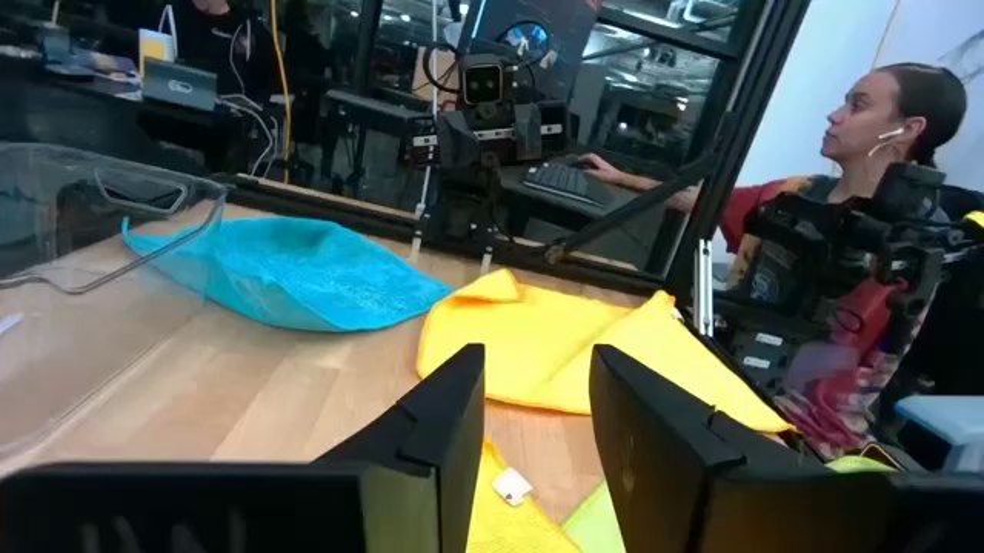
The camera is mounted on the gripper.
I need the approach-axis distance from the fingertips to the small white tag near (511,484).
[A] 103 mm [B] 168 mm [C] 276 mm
[B]
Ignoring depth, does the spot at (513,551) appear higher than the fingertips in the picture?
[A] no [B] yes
[A]
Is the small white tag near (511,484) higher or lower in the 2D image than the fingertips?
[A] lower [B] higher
[A]
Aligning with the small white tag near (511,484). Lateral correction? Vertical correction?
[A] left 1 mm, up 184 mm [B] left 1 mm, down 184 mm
[B]
